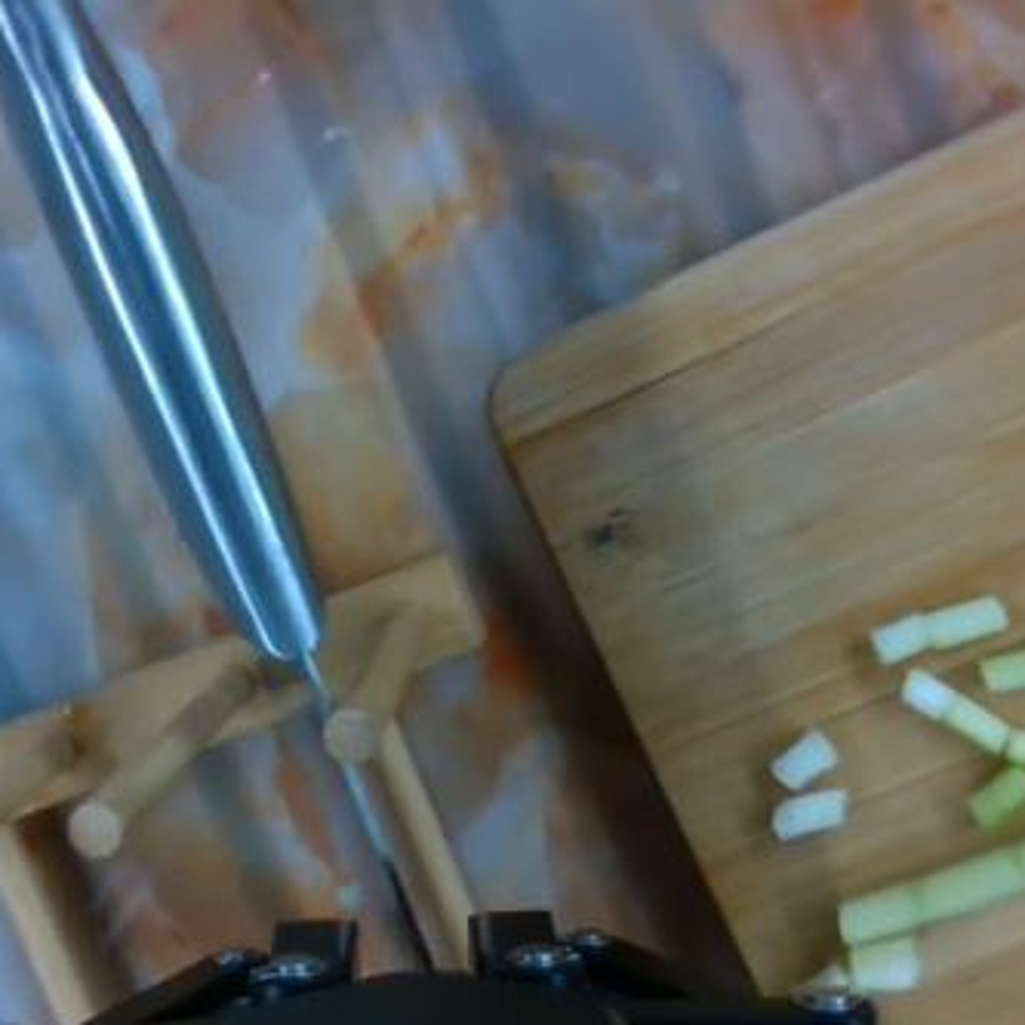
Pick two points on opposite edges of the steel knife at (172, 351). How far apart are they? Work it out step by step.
Actual span ~ 2.1 cm
Endpoints: (115, 376), (232, 327)
Span in pixels = sqrt((232 - 115)**2 + (376 - 327)**2) = 127 px
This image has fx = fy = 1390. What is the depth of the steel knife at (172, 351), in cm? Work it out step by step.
Depth = focal length * actual span / span in pixels = 1390 * 2.1 / 127 = 23.0 cm
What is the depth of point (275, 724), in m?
0.33
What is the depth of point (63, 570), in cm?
33.0
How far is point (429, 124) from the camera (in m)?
0.31
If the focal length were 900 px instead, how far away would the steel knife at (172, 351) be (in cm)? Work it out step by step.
Depth = focal length * actual span / span in pixels = 900 * 2.1 / 127 = 14.9 cm
